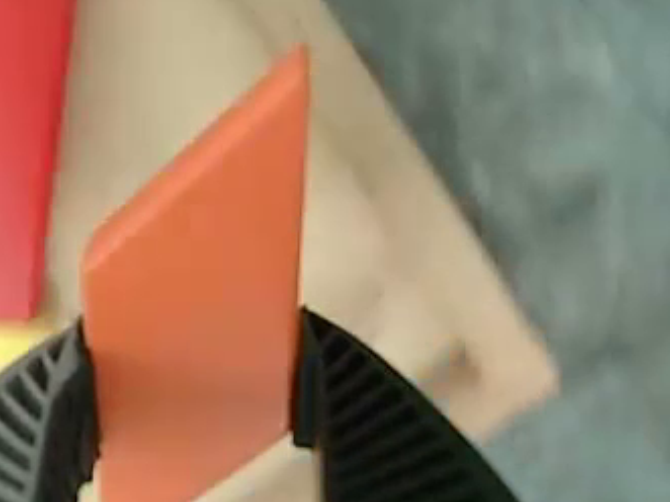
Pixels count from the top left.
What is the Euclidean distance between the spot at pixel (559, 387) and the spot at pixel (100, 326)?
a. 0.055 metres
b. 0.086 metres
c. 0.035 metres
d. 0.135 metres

b

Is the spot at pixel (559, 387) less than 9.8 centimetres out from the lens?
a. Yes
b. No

b

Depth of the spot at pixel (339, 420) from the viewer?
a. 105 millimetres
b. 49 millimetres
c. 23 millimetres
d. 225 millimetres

a

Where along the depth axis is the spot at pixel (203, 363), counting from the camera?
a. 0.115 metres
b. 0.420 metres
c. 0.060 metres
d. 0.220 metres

a

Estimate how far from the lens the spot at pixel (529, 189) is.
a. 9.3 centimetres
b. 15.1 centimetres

b

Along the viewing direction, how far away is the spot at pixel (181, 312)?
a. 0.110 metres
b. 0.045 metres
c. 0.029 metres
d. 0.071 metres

a

